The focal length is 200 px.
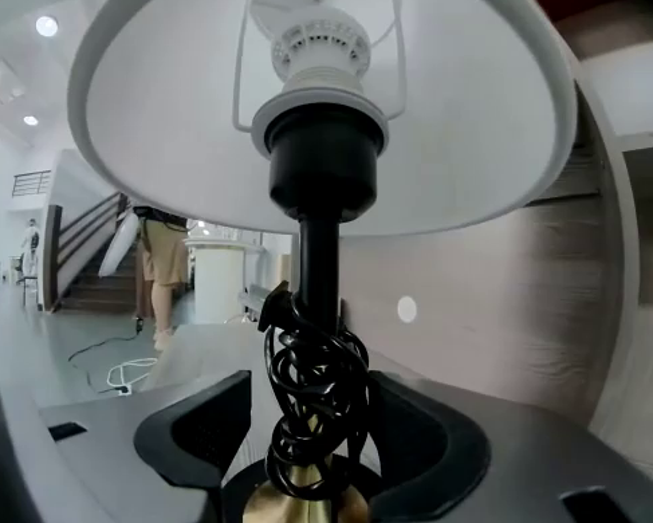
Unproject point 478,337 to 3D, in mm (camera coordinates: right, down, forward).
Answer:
(224, 109, 251)

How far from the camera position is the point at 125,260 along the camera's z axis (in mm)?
2074

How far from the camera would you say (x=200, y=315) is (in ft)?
3.472

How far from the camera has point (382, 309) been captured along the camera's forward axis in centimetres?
43.6

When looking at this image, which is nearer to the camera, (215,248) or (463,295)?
(463,295)

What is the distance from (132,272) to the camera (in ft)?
6.947

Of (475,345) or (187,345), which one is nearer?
(475,345)

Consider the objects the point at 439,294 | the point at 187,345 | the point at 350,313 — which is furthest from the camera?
the point at 350,313

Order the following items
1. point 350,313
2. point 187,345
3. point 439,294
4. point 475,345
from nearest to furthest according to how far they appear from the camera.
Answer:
point 475,345
point 439,294
point 187,345
point 350,313

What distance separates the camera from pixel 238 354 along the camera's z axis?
381 millimetres

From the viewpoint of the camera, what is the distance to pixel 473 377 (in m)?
0.243

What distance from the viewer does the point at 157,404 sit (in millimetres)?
51

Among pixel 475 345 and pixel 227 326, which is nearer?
pixel 475 345

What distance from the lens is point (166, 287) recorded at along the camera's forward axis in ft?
3.910

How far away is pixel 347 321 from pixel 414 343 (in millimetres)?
219

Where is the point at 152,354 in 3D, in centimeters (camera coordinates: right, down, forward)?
(-116.5, 62.1, 101.1)

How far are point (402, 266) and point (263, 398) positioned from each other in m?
0.338

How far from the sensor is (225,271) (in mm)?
1079

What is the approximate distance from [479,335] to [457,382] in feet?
0.281

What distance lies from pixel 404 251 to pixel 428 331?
15.9cm

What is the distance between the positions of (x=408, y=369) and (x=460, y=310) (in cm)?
15.3

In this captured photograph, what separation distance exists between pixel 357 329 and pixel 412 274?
21.8cm

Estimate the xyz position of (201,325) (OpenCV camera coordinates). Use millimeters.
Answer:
(-379, 193, 537)
